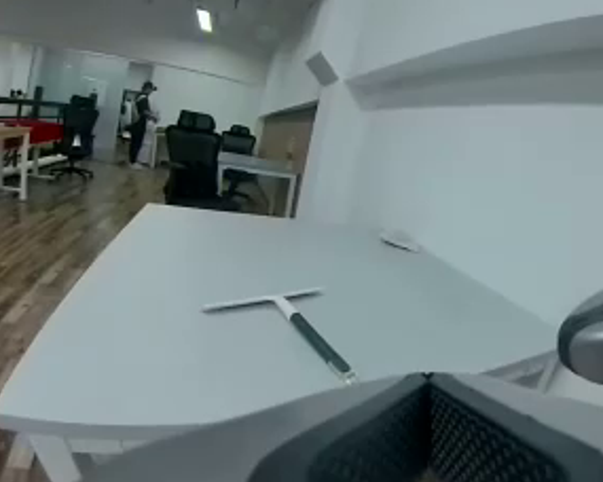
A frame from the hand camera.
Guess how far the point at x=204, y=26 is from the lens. around 5.167 m
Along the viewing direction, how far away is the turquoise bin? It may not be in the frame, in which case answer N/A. N/A
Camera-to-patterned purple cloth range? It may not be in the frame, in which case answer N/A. N/A
